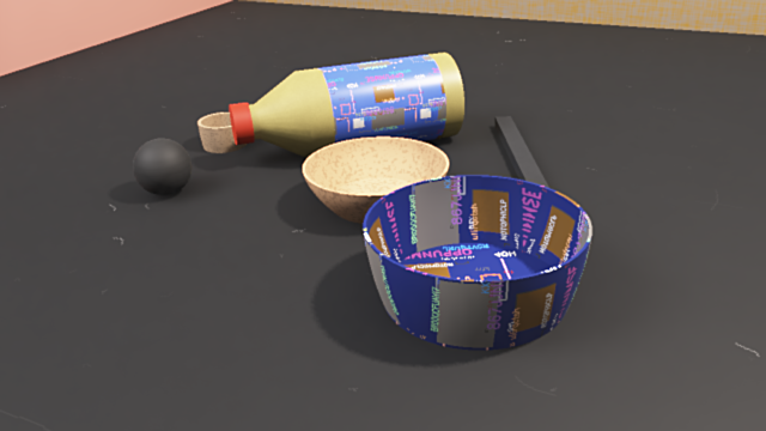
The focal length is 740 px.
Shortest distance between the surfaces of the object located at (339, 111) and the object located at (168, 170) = 3.7 centimeters
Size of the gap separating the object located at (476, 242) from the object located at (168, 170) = 17.2 centimeters
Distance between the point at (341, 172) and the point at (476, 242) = 12.7 centimeters
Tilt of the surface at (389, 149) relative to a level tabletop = 66 deg
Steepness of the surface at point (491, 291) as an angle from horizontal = 86 deg
